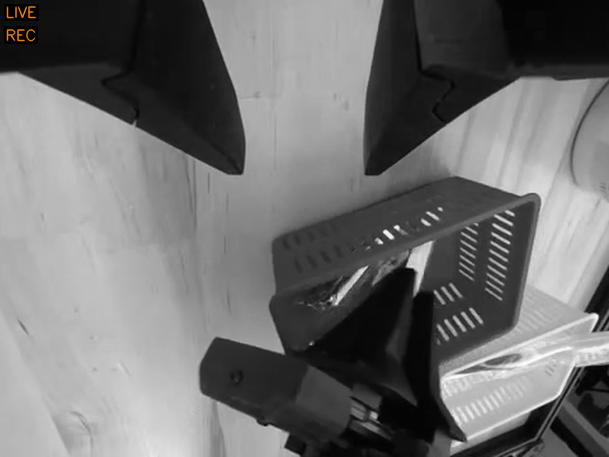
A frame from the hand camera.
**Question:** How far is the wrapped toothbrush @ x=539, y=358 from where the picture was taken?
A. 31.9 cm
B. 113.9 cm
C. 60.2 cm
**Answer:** A.

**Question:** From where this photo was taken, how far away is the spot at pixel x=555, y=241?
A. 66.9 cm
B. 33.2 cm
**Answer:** B.

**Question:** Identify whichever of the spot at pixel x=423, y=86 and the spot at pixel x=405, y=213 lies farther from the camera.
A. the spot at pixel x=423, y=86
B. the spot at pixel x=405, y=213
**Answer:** B.

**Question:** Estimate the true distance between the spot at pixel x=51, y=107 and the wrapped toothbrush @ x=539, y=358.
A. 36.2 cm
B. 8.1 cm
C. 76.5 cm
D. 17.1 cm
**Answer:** A.

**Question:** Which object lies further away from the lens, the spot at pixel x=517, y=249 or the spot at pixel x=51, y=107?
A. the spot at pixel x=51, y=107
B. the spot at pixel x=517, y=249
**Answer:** B.

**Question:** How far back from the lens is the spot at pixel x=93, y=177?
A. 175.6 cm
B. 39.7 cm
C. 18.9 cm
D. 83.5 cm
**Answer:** C.

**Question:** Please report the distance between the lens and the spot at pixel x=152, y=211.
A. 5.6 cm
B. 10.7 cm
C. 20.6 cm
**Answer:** C.

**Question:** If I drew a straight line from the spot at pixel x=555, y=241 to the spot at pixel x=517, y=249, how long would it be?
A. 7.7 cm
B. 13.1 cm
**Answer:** B.

